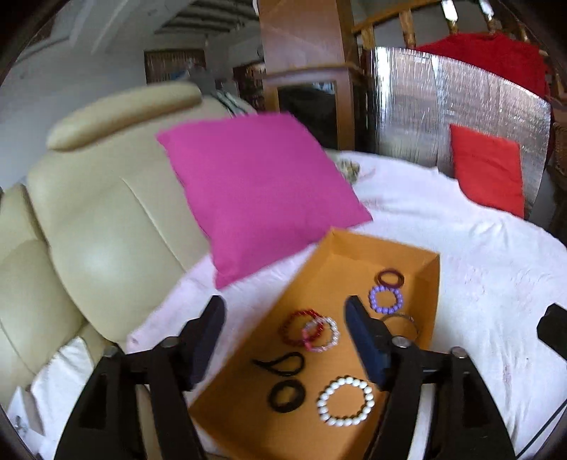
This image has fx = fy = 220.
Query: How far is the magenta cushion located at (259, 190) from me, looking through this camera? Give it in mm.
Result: 376 mm
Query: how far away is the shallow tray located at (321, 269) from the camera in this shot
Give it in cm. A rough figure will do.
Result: 38 cm
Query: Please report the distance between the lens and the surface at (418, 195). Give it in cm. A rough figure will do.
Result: 53 cm
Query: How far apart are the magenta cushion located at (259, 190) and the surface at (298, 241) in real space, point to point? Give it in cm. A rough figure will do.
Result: 12 cm
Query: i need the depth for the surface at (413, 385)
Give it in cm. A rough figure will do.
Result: 5 cm
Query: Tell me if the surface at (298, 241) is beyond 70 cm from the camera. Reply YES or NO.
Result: NO
